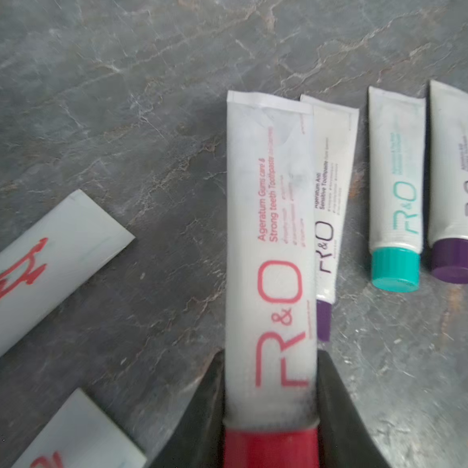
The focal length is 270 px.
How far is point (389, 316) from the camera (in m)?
0.176
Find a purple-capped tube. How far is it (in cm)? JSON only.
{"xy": [335, 175], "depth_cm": 18.0}
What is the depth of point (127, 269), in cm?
16.0
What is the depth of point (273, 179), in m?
0.102
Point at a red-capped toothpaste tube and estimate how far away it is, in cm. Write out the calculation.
Position in the image: (270, 246)
Endpoints: (226, 279), (315, 279)
Apparent size = 315 - 226 = 89 px
True size ~ 2.9 cm
Depth = focal length * true size / apparent size = 270 * 2.9 / 89 = 8.8 cm
